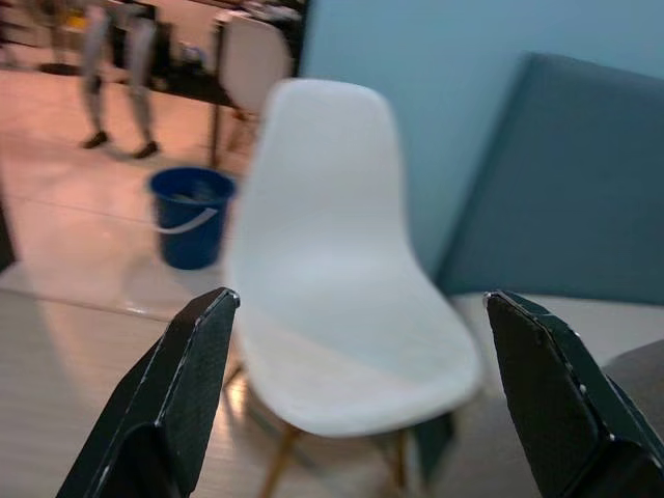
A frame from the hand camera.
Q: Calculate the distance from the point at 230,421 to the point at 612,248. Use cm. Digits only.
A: 88.9
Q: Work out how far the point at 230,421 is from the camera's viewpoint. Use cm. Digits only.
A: 95.2
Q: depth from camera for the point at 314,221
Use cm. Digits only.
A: 85.8
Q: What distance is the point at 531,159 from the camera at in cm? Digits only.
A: 80.0
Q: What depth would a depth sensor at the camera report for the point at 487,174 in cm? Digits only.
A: 88.6
